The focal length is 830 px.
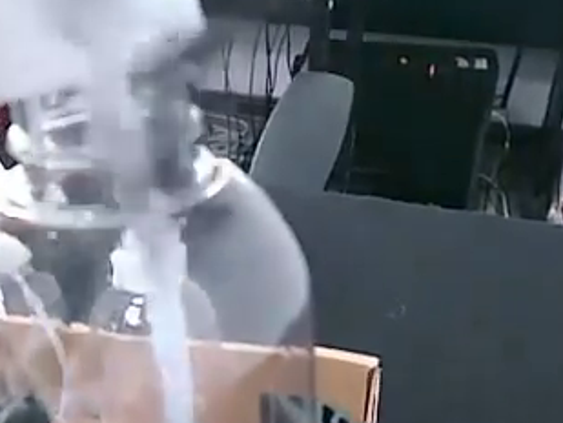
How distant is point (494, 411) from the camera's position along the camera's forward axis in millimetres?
318

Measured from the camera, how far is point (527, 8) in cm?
167.8

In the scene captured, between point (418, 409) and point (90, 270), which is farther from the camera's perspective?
point (418, 409)

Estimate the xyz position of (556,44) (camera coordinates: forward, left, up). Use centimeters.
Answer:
(169.6, -52.7, 31.9)

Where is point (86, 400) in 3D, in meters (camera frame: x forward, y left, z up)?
(0.090, 0.022, -0.021)

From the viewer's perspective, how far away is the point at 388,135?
1.757 m

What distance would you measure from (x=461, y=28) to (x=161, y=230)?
1.729 m

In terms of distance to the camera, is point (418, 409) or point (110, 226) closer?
point (110, 226)

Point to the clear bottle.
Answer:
(172, 294)

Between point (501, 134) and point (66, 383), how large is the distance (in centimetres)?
181.1

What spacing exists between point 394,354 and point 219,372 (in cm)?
26.0

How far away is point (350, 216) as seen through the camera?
1.409 feet

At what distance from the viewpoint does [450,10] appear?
1.720 metres

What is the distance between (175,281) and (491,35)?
1.729 metres

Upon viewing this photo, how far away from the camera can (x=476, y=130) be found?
5.555 feet

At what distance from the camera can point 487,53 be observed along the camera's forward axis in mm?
1664

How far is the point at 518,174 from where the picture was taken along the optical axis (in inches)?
72.80
